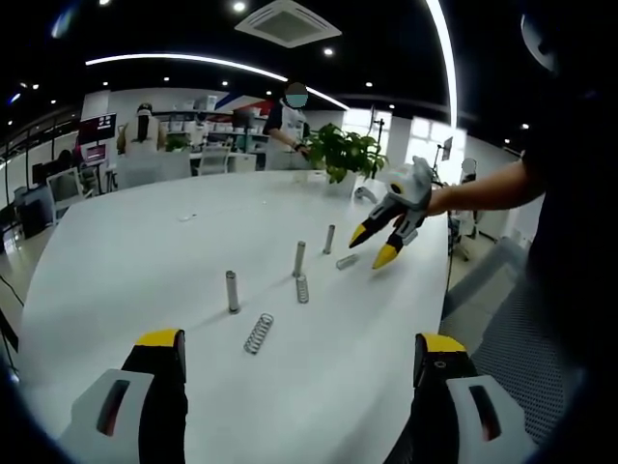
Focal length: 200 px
estimated depth of the spot at column 373, row 369 (centimeters):
17.7
viewer distance to the plant at column 343, row 156 (centimeters):
83.0
closer to viewer the spot at column 389, row 213 vs the spot at column 238, row 103:
spot at column 389, row 213
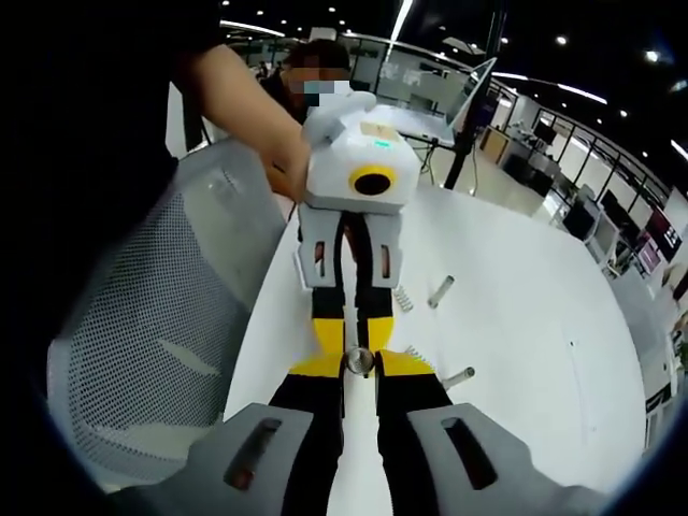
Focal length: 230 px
estimated depth of the spot at column 432, row 309 (centimeters):
30.5
viewer distance to the spring at column 357, row 360 (centimeters):
12.0
closer to viewer the spot at column 522, row 190 vs the spot at column 491, row 325:
spot at column 491, row 325
